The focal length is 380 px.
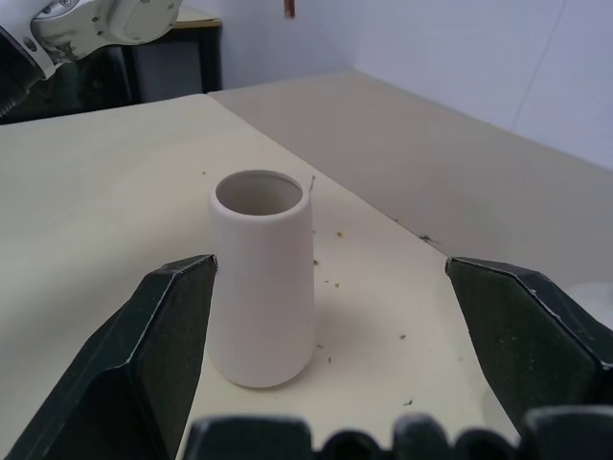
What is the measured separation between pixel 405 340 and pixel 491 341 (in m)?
0.242

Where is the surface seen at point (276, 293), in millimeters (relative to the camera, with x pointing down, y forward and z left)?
(37, 219, 14)

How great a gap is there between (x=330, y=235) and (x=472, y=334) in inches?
12.87

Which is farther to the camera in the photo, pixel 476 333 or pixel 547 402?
pixel 476 333

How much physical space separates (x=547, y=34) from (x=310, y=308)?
0.632 m

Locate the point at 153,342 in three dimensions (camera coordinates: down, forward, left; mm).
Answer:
(19, 63, 25)

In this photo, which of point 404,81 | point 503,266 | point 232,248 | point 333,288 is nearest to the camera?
point 503,266

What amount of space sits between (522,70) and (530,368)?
28.46 inches

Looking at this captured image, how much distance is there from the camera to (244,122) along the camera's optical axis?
65.4 centimetres

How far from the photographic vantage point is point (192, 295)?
0.083 meters

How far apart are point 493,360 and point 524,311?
0.054 feet

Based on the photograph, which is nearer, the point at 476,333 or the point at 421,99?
the point at 476,333

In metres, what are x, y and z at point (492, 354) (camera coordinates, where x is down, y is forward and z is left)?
(0.027, 0.082, -0.042)

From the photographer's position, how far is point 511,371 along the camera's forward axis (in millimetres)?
75

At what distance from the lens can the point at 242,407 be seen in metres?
0.253

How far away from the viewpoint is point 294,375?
263 mm

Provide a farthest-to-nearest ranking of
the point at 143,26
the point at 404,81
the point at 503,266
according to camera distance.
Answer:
the point at 404,81 > the point at 143,26 > the point at 503,266

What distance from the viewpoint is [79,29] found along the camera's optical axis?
0.801 feet

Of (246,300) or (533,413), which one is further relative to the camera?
(246,300)

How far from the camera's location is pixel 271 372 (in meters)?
0.251

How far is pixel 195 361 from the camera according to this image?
0.084m

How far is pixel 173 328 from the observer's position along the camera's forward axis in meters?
0.072

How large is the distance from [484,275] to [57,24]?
282mm
